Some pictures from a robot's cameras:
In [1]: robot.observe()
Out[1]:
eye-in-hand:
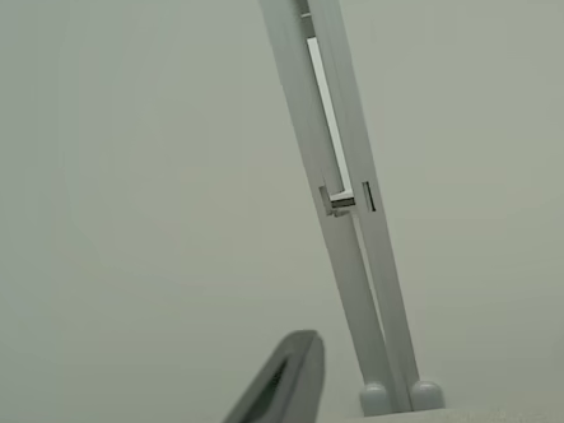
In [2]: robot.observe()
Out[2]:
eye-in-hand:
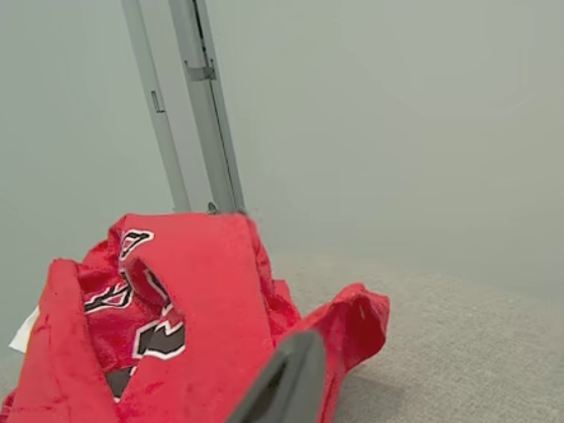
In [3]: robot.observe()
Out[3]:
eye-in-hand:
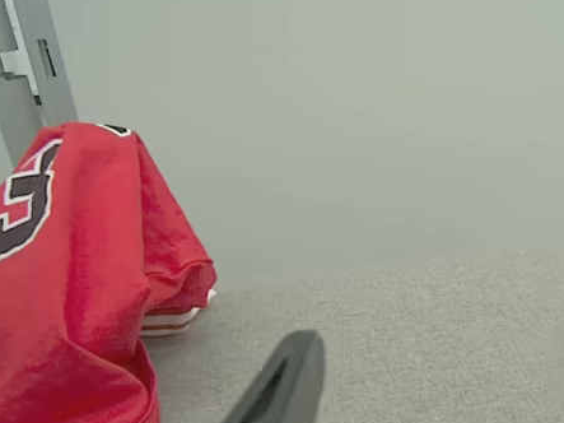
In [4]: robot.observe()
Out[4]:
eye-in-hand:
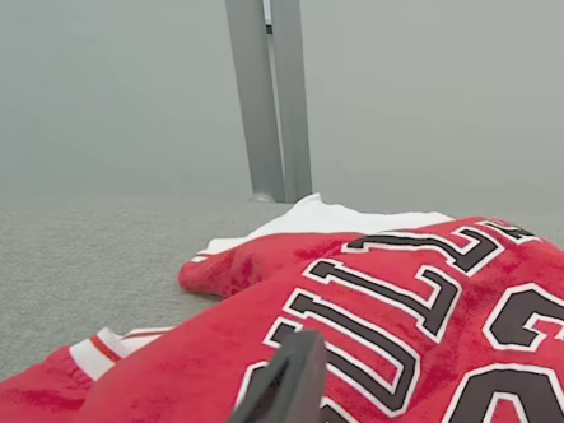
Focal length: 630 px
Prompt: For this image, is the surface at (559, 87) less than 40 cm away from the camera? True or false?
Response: false

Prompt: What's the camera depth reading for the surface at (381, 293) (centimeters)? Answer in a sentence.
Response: In this image, the depth of the surface at (381, 293) is roughly 24.0 cm.

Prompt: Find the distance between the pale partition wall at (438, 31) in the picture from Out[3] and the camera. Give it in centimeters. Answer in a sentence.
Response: The pale partition wall at (438, 31) in the picture from Out[3] is at a depth of 69.9 cm.

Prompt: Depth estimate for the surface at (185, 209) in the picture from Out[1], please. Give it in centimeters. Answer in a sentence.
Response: The range from the camera to the surface at (185, 209) in the picture from Out[1] is 81.4 cm.

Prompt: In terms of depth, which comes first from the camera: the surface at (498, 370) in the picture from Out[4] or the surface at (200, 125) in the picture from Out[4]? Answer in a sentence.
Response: Weighing the surface at (498, 370) in the picture from Out[4] against the surface at (200, 125) in the picture from Out[4] for camera distance, the nearer is the surface at (498, 370) in the picture from Out[4].

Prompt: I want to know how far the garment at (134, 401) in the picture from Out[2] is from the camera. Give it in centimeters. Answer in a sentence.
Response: The camera sees the garment at (134, 401) in the picture from Out[2] at a depth of 33.4 cm.

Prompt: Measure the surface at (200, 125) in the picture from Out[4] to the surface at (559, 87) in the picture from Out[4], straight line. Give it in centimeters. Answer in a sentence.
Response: A string stretched from the surface at (200, 125) in the picture from Out[4] to the surface at (559, 87) in the picture from Out[4] would measure 41.7 cm.

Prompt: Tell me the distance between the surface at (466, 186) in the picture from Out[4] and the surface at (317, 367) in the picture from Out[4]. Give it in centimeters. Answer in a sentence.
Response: The 3D distance between the surface at (466, 186) in the picture from Out[4] and the surface at (317, 367) in the picture from Out[4] comes to 67.0 cm.

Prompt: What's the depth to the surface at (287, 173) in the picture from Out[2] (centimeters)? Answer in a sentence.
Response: Measured from the camera, the surface at (287, 173) in the picture from Out[2] is 114.9 cm away.

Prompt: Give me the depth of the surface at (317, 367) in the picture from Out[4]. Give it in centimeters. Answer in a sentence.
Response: Looking through the camera, the surface at (317, 367) in the picture from Out[4] is about 10.3 cm away.

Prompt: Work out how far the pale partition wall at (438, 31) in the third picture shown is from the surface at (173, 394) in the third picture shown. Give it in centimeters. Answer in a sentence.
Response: The actual distance between the pale partition wall at (438, 31) in the third picture shown and the surface at (173, 394) in the third picture shown is close to 51.9 cm.

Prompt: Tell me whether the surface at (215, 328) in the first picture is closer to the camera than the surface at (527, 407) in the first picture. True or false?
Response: false

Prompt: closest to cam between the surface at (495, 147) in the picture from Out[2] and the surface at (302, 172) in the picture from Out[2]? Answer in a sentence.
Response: Comparing the surface at (495, 147) in the picture from Out[2] and the surface at (302, 172) in the picture from Out[2], the smaller distance from the camera belongs to the surface at (495, 147) in the picture from Out[2].

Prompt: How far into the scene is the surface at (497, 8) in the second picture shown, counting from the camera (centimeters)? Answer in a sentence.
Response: The surface at (497, 8) in the second picture shown lies at roughly 74.0 cm from the camera.

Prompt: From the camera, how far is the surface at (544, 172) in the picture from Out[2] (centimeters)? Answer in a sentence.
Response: The z-distance from the camera to the surface at (544, 172) in the picture from Out[2] is 74.4 cm.

